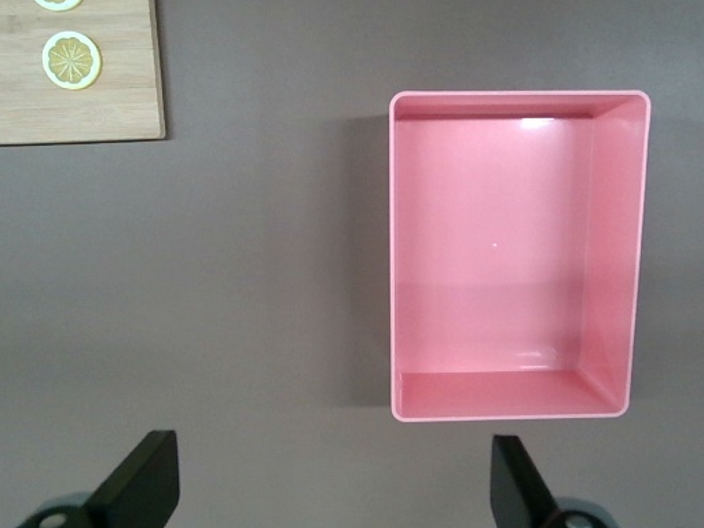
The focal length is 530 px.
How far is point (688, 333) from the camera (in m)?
0.63
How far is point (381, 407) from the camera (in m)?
0.64
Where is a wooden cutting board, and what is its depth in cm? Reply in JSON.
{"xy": [28, 110], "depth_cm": 56.8}
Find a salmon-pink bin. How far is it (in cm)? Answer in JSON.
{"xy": [516, 186], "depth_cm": 59.8}
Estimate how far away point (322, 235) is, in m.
0.60
